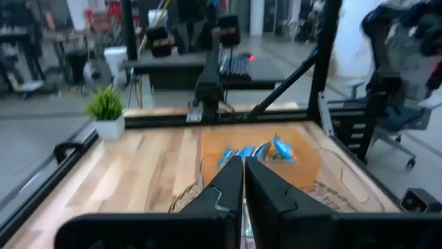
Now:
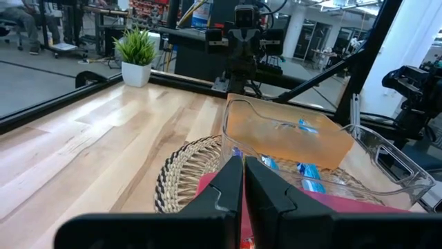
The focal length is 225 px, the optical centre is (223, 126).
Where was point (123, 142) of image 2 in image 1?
hidden
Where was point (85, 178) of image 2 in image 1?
out of view
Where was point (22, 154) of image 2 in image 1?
out of view
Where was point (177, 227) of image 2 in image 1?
on the gripper
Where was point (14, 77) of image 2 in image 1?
out of view
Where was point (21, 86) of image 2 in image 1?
out of view
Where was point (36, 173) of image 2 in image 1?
out of view
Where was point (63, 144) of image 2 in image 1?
hidden
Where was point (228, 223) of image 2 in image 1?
on the gripper
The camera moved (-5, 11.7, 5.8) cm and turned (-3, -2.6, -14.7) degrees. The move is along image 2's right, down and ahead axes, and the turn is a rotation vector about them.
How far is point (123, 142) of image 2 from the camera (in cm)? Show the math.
Match in image 1: hidden, so can't triangulate
Depth ≈ 41.7 cm
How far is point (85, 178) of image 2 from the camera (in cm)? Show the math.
Match in image 1: out of view, so can't triangulate
Depth ≈ 32.7 cm
